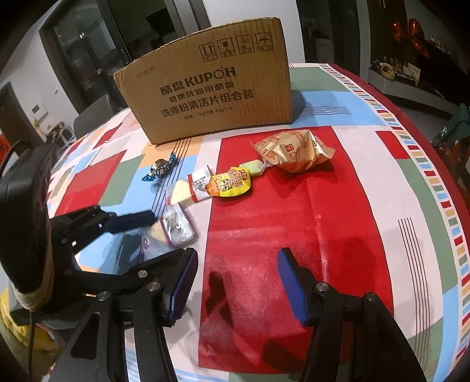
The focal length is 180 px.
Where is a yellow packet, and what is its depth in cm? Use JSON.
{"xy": [234, 182], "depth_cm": 17.1}
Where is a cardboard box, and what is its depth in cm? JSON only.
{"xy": [224, 77], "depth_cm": 17.9}
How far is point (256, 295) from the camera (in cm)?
12.3
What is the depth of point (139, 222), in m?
0.17
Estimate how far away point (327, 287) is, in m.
0.07
